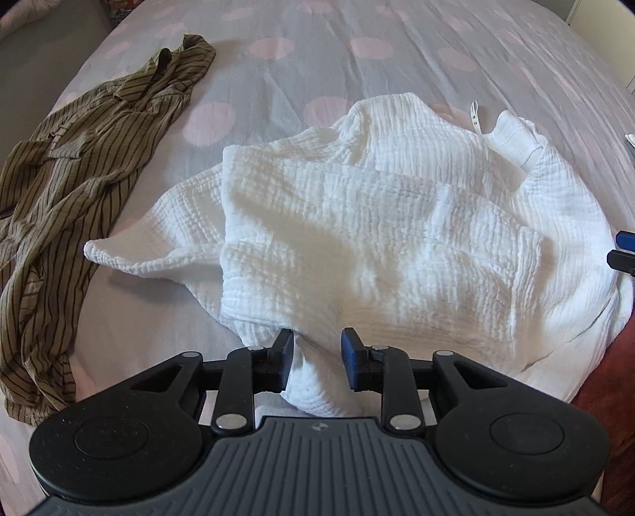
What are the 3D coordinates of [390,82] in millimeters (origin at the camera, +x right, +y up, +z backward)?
(93, 240, -324)

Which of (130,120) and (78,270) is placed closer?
(78,270)

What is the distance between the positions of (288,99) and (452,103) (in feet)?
0.70

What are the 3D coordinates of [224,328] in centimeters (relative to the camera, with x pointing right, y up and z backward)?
(-8.1, -5.3, -24.1)

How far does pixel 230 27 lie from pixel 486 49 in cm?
47.7

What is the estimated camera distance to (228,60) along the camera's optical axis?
34.7 centimetres

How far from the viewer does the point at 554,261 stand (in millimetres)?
193

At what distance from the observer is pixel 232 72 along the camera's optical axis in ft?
1.10

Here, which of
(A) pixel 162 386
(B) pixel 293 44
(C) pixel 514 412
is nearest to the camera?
(C) pixel 514 412

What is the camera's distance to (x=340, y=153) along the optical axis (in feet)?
0.82

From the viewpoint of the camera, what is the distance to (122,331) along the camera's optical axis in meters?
0.24

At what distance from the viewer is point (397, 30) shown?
376 millimetres

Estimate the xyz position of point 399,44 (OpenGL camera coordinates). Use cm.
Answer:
(12.7, 35.3, -35.9)

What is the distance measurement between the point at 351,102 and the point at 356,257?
22.1cm

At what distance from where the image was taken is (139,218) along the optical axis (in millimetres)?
273

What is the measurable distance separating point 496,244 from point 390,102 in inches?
7.00

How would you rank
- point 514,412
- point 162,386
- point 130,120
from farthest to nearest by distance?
point 130,120, point 162,386, point 514,412

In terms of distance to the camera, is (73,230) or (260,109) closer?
(73,230)

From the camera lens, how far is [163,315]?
0.24 meters

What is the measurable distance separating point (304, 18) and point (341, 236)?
465 millimetres

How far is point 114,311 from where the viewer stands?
0.24m

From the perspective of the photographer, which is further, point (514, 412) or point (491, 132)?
point (491, 132)

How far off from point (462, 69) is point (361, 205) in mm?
355
